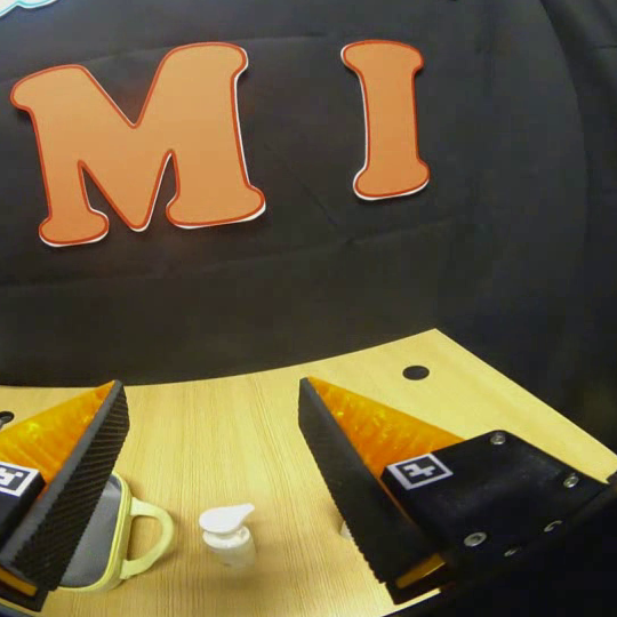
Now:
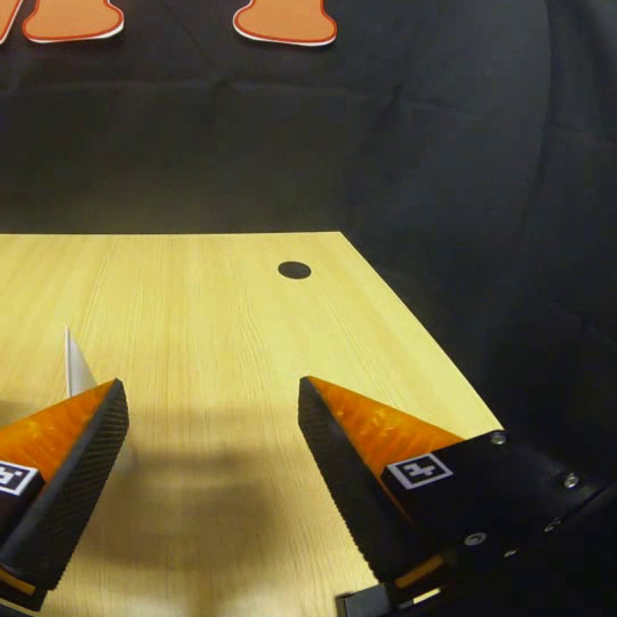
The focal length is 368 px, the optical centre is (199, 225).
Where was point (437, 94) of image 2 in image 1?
[500, 198]
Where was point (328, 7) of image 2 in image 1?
[421, 151]
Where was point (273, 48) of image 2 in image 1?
[385, 203]
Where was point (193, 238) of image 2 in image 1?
[330, 366]
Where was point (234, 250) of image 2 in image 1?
[362, 367]
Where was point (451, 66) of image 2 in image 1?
[508, 171]
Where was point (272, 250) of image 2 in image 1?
[391, 360]
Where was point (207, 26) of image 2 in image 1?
[331, 192]
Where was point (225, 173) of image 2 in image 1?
[353, 310]
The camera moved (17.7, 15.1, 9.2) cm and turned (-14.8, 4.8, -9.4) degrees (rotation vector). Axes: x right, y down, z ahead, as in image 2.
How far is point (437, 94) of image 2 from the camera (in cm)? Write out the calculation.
Same point in image 1: (500, 198)
Lens distortion: too large to triangulate
Depth by eye ≈ 53.0 cm
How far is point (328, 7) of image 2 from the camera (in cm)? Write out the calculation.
Same point in image 1: (421, 151)
Lens distortion: too large to triangulate
Depth by eye ≈ 44.8 cm
